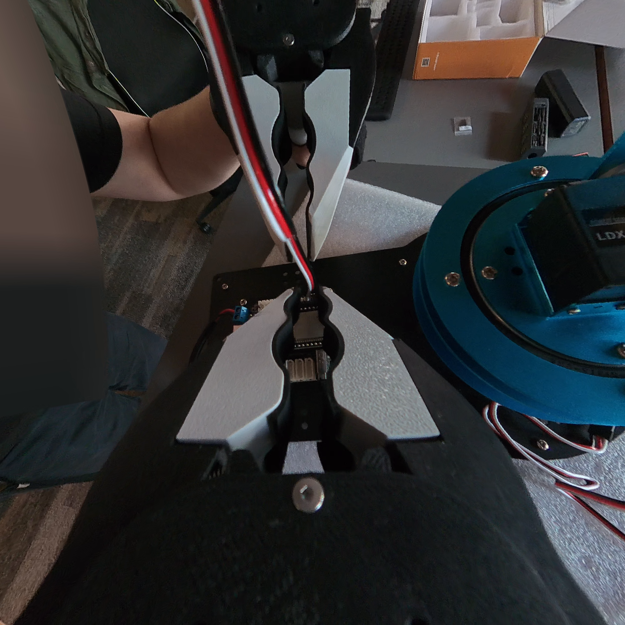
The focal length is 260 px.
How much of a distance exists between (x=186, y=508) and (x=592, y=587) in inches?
8.02

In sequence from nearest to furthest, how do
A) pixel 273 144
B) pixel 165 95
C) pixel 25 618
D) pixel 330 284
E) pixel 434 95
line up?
pixel 25 618
pixel 273 144
pixel 330 284
pixel 434 95
pixel 165 95

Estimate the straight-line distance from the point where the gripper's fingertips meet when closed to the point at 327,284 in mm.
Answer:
50

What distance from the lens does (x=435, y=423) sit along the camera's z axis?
0.220ft

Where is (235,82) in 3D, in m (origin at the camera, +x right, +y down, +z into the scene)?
(-0.020, -0.060, 0.069)

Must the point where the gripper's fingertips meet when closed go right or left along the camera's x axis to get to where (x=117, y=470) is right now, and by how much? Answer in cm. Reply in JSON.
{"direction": "left", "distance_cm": 4.1}

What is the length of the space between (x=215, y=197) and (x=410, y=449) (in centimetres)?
160.7

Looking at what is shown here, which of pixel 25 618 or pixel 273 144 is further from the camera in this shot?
pixel 273 144

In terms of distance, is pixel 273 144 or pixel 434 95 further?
pixel 434 95

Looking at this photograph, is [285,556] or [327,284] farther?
[327,284]

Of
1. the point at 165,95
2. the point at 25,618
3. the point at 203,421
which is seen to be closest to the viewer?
the point at 25,618

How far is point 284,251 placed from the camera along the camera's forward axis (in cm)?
15.1

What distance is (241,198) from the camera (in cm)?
26.2

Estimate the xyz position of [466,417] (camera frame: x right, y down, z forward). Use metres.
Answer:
(0.040, 0.027, 0.069)

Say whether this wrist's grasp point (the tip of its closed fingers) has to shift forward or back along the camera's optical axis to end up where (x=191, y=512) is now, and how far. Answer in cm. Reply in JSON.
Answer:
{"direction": "back", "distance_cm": 10.5}

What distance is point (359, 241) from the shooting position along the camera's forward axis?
0.22 m

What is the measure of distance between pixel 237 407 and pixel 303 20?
0.19m

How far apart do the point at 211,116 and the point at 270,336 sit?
0.28 m

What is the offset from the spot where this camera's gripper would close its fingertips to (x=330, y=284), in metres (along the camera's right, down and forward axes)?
(0.016, -0.008, 0.047)

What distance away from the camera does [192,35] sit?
110.4 centimetres

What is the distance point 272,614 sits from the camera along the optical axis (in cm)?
3.8

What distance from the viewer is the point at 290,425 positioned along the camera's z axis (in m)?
0.17

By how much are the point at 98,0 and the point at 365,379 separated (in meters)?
1.55

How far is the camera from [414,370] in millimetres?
83

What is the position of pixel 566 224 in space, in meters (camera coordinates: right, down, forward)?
(0.087, -0.030, 0.090)

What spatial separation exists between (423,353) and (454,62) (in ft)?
3.13

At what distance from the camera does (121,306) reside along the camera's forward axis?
60.91 inches
